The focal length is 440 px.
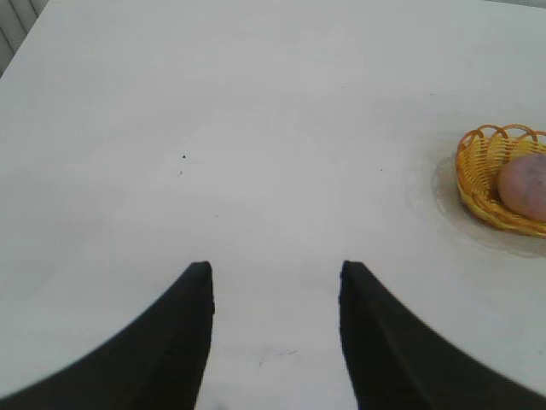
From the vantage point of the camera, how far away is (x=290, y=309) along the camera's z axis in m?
0.35

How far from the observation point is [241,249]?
379 millimetres

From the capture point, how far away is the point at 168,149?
43.2 cm

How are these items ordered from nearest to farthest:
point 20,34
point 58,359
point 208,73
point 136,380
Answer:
point 136,380, point 58,359, point 208,73, point 20,34

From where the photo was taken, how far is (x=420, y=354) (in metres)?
0.08

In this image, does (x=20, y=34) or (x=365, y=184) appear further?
(x=20, y=34)

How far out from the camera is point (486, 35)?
0.61 meters

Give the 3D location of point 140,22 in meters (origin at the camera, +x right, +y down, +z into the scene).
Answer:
(-0.167, -0.207, 0.537)

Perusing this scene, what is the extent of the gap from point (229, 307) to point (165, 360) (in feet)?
0.92

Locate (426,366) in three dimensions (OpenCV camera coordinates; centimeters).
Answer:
(2.4, 2.9, 7.3)

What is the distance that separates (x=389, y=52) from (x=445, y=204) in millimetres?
230

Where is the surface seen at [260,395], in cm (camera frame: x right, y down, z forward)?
(-1.3, 14.3, 31.5)

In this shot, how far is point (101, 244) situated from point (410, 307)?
0.858 ft

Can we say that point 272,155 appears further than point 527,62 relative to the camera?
No

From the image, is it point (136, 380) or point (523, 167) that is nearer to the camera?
point (136, 380)

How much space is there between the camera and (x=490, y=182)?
0.43 m

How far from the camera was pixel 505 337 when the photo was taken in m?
0.36

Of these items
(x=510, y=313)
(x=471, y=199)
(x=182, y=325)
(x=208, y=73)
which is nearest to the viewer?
(x=182, y=325)

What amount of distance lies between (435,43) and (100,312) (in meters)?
0.51

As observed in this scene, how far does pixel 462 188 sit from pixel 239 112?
0.24m

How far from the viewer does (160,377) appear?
72 millimetres

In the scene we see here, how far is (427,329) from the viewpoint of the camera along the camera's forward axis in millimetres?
88

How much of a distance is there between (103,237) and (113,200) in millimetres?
38
